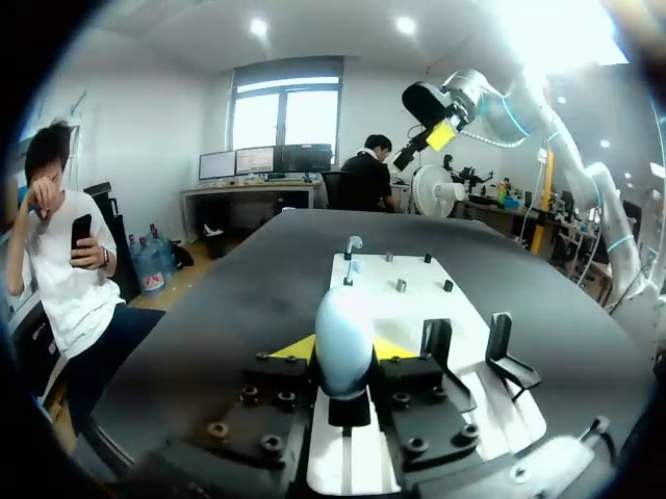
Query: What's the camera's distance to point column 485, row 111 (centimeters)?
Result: Somewhere near 31.5 centimeters.
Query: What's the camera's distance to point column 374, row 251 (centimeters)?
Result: Somewhere near 36.5 centimeters.
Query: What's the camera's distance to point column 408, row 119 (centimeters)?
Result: Somewhere near 238.0 centimeters.
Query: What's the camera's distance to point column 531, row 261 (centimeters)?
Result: Somewhere near 35.4 centimeters.
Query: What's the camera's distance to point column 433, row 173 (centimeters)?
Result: Somewhere near 113.9 centimeters.
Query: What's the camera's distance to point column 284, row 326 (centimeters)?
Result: Somewhere near 18.6 centimeters.
